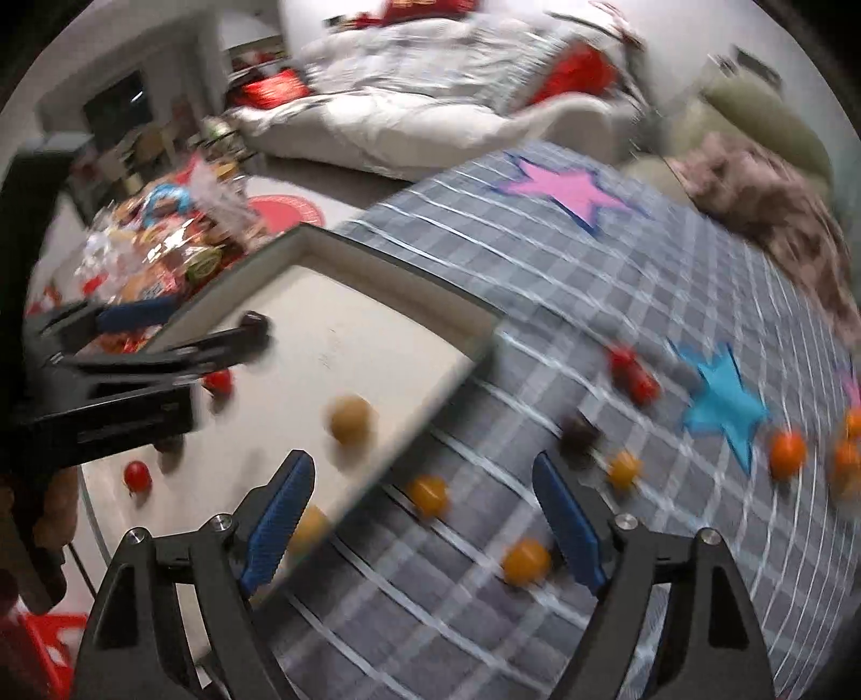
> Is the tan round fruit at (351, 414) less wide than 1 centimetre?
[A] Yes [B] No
B
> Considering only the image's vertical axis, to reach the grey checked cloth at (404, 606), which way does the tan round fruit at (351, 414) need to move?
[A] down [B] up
A
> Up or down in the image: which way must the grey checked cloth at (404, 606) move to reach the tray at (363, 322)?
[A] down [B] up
B
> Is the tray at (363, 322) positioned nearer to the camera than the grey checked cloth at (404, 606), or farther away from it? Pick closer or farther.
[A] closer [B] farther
B
